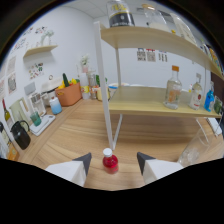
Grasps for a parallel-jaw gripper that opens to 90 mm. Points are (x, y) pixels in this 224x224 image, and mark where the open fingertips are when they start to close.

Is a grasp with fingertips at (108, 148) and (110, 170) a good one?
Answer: Yes

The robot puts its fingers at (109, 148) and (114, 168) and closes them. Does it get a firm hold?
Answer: Yes

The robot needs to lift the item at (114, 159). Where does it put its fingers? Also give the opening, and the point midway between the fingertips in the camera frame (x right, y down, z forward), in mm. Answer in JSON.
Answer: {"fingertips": [[102, 167], [121, 153]], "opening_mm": 57, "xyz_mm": [0, 106, 174]}

